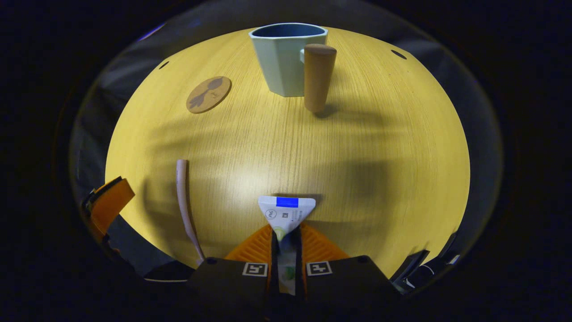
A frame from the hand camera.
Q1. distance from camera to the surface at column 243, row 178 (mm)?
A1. It's roughly 154 millimetres from the lens.

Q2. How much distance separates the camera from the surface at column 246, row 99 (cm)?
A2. Looks like 17.0 centimetres.

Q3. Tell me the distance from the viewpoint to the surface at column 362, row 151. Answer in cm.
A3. About 14.7 centimetres from the camera.

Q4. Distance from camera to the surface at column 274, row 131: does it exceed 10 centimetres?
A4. Yes

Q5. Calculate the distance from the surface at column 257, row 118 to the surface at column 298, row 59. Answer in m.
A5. My estimate is 0.092 metres.

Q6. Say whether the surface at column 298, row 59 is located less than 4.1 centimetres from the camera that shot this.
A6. No

